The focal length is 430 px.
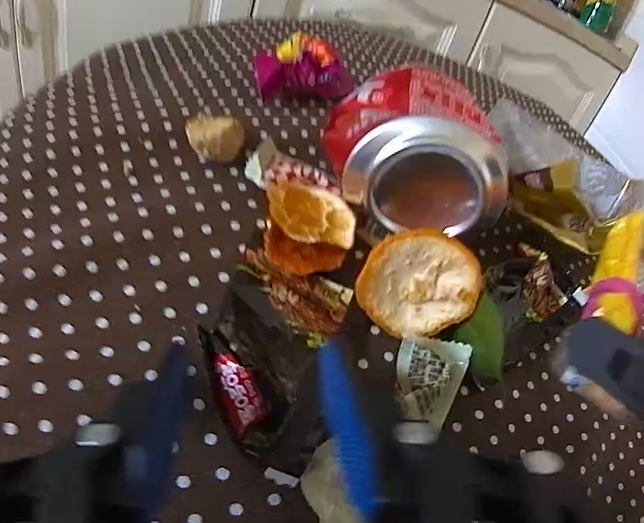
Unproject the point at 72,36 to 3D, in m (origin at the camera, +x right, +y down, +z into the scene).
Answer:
(-0.399, -0.373, 0.558)

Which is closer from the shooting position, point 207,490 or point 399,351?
point 207,490

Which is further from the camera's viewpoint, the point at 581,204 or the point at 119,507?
the point at 581,204

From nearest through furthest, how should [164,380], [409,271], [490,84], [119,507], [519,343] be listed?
[119,507], [164,380], [409,271], [519,343], [490,84]

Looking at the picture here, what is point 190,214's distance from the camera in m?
0.171

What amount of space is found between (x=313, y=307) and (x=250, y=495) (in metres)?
0.070

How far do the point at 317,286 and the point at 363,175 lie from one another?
45mm

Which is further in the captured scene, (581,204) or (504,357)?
(581,204)

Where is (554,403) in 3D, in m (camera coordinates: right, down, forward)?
(0.106, 0.063, 0.166)

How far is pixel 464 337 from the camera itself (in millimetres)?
152

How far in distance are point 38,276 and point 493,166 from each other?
17.2cm

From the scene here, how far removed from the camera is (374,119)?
0.185 m

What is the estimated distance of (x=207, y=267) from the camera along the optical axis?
158 millimetres

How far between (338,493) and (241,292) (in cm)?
7.6

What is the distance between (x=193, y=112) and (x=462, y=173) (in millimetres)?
146

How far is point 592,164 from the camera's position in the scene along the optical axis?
269 mm

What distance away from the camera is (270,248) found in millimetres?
160

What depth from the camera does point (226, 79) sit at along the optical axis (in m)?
0.250

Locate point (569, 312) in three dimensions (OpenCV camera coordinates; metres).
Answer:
(0.130, 0.027, 0.200)

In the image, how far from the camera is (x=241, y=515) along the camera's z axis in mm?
106

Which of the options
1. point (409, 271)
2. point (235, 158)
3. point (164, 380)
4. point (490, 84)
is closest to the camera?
point (164, 380)

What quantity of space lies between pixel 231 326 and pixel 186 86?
0.163 metres

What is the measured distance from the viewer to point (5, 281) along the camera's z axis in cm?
12.5
